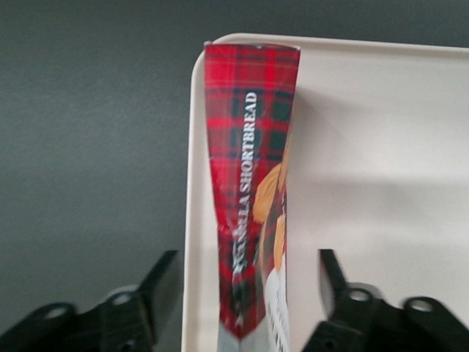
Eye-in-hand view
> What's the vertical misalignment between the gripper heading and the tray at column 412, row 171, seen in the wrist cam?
2.7 cm up.
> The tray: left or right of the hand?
Right.
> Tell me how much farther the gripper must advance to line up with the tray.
About 8.4 cm.
